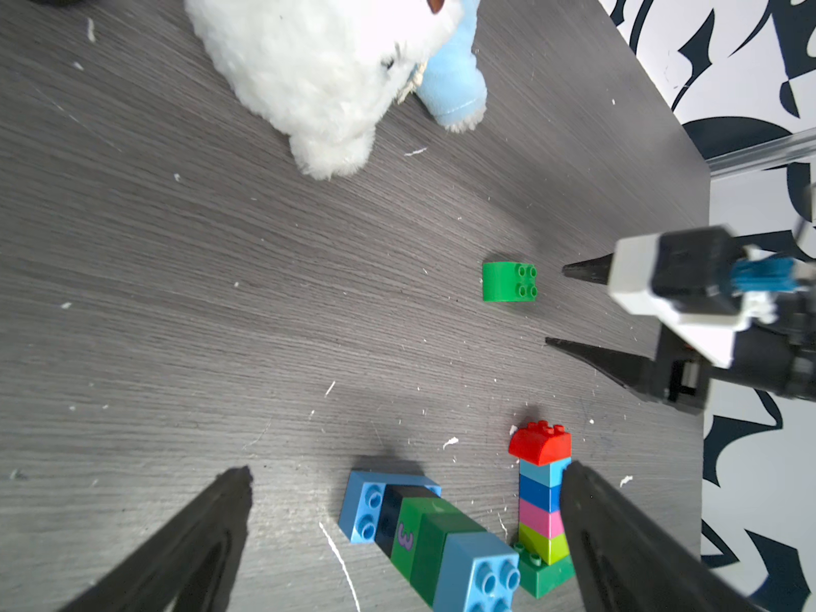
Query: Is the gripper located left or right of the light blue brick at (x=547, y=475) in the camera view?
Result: left
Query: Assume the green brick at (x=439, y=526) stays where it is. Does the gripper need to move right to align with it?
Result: yes
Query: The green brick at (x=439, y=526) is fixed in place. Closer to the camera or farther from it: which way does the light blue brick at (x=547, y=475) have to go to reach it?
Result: closer
